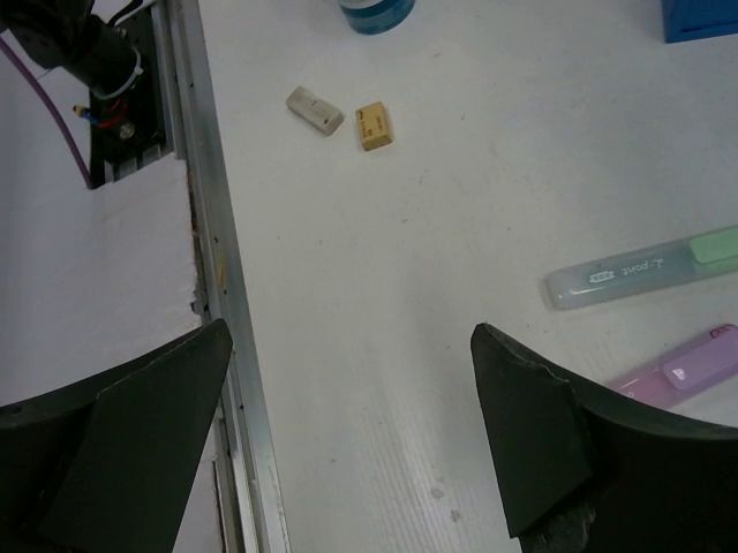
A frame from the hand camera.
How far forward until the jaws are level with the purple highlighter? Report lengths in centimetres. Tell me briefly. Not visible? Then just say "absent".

Roughly 3.1 cm ahead of the tips.

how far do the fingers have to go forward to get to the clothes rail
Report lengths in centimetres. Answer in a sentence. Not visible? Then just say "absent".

absent

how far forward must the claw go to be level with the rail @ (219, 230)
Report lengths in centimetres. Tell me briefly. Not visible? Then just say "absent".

Approximately 20.1 cm.

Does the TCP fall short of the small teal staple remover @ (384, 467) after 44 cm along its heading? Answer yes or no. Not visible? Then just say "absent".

absent

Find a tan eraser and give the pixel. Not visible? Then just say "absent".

(374, 125)

